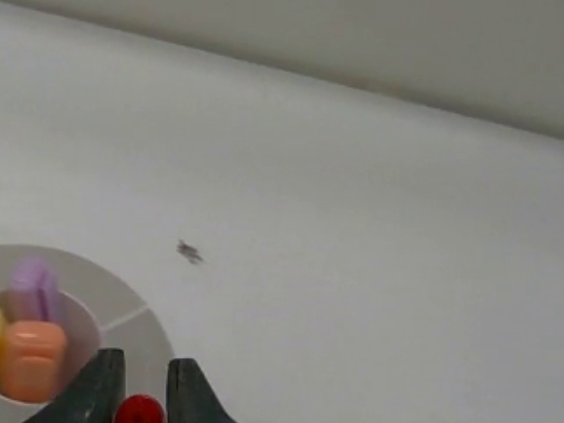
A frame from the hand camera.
From the viewpoint, the surface at [344, 6] is farther than the surface at [145, 350] by approximately 35 cm.
In this photo, of the surface at [325, 131] and the surface at [23, 348], the more distant one is the surface at [325, 131].
Comparing how far the surface at [91, 238] and the surface at [152, 42] are from the camera, the farther is the surface at [152, 42].
The surface at [149, 247] sits 49 cm from the camera.
Taking depth into account, the surface at [145, 350] and the surface at [152, 42] are 40 cm apart.
